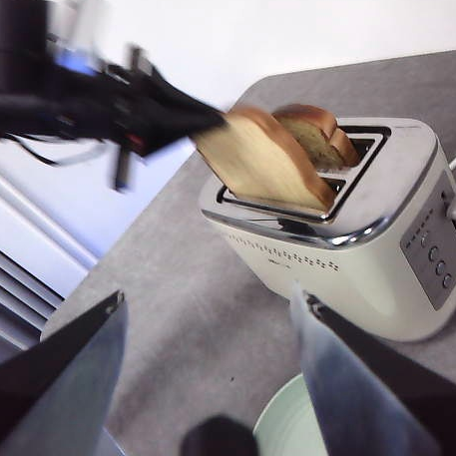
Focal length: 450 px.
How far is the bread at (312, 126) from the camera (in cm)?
46.7
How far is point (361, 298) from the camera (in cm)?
41.9
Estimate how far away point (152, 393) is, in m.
0.621
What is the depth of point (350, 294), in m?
0.426
